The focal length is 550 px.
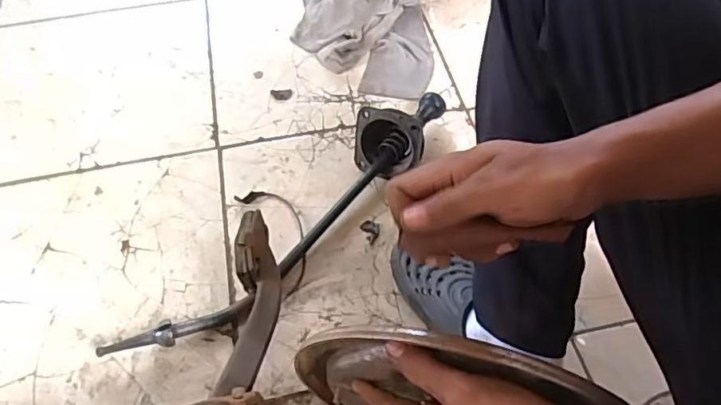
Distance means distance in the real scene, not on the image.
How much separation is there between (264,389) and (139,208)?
32.4cm

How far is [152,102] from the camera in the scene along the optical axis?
90.0cm

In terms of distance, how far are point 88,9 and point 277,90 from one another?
42.6 centimetres

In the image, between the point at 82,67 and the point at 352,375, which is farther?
the point at 82,67

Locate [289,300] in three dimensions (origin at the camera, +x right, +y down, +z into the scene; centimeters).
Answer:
(-9.1, 12.7, 71.2)

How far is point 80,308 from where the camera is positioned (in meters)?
0.698

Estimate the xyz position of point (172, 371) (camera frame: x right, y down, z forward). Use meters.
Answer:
(-0.223, 0.200, 0.656)

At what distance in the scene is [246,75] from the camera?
94.0 centimetres

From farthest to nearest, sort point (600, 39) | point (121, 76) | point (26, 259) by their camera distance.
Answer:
point (121, 76) > point (26, 259) > point (600, 39)

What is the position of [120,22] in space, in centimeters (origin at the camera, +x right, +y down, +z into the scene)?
(-44.1, -33.0, 101.3)

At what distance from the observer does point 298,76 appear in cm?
94.0

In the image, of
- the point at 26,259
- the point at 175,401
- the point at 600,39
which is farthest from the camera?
the point at 26,259

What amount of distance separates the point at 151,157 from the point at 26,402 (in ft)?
1.203

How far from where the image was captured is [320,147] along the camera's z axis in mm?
857

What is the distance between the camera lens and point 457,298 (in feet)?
1.982

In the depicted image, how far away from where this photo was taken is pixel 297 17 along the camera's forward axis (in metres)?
1.008

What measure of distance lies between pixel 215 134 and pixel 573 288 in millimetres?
577

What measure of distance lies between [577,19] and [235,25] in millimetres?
737

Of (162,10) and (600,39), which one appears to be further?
(162,10)

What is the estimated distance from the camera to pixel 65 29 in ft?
3.290

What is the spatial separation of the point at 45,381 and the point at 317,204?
398 mm

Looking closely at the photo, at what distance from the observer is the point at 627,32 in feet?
1.419
